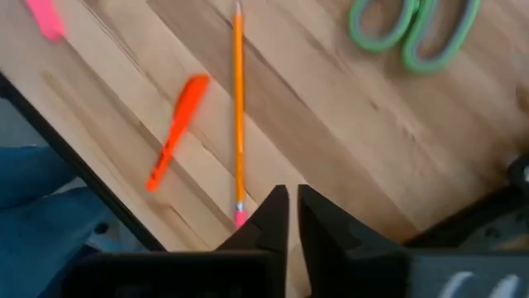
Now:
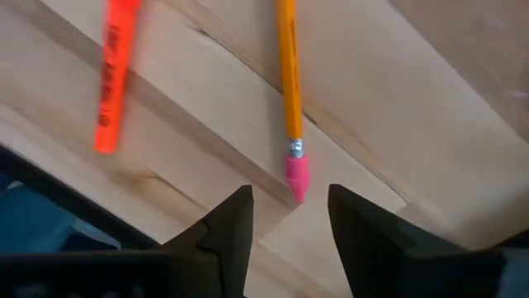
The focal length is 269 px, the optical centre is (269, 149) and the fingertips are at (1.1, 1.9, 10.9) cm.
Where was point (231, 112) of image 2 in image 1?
[213, 182]
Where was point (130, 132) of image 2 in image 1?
[164, 183]
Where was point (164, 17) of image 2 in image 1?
[191, 139]
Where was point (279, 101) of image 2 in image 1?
[233, 180]
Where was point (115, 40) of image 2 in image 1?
[168, 145]
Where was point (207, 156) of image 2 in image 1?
[199, 202]
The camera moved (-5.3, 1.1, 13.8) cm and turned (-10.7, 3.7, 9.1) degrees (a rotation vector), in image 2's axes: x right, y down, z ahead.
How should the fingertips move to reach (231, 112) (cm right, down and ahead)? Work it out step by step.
Match in image 1: (213, 182)
Lens distortion: small
Without the rotation = (213, 182) rotated by (10.7, -3.7, -9.1) degrees = (197, 142)
Parallax in x = 197 - 231 = -34 px
Pixels from centre = 197 - 269 = -72 px
Depth = (focal length * move right - pixels from centre * move ahead) / parallax = (269 * (-5.3) - (-72) * 13.8) / (-34) = (-1425.7 - (-993.6)) / (-34) = -432.1 / (-34) = 12.7 cm
Right of the camera = (x - centre x) * depth / focal length = (231 - 269) * 12.7 / 269 = -1.8 cm
Down from the camera = (y - centre y) * depth / focal length = (112 - 149) * 12.7 / 269 = -1.7 cm
Offset = (right, down, depth) - fingertips = (-1.8, -1.7, 12.7) - (1.1, 1.9, 10.9) = (-2.9, -3.6, 1.8) cm
Between the fingers? no
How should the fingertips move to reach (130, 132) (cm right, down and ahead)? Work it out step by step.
Match in image 1: (164, 183)
Lens distortion: small
Without the rotation = (164, 183) rotated by (10.7, -3.7, -9.1) degrees = (148, 151)
Parallax in y = 151 - 132 = 19 px
Pixels from centre = 151 - 149 = 2 px
Depth = (focal length * move down - pixels from centre * move ahead) / parallax = (269 * 1.1 - 2 * 13.8) / 19 = (295.9 - 27.6) / 19 = 268.3 / 19 = 14.1 cm
Right of the camera = (x - centre x) * depth / focal length = (130 - 269) * 14.1 / 269 = -7.3 cm
Down from the camera = (y - centre y) * depth / focal length = (132 - 149) * 14.1 / 269 = -0.9 cm
Offset = (right, down, depth) - fingertips = (-7.3, -0.9, 14.1) - (1.1, 1.9, 10.9) = (-8.4, -2.8, 3.2) cm
Between the fingers? no
